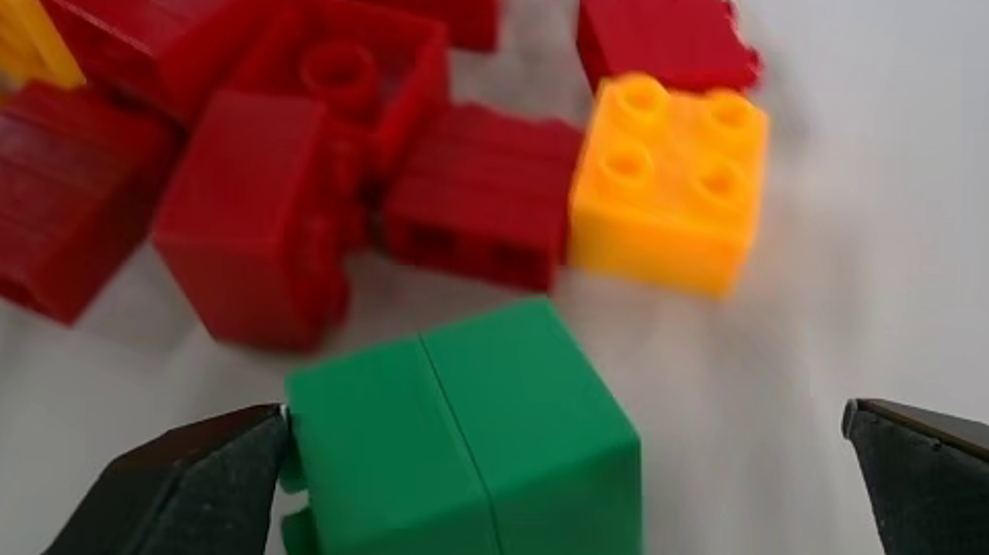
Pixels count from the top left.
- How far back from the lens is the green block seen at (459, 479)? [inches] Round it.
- The camera is 4 in from the green block seen at (459, 479).
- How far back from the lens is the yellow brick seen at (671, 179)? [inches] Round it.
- The camera is 6 in from the yellow brick seen at (671, 179).
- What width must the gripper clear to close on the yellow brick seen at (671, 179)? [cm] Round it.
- 3 cm or so.
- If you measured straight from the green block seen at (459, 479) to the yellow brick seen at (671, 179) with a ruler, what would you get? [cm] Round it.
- It comes to 8 cm.
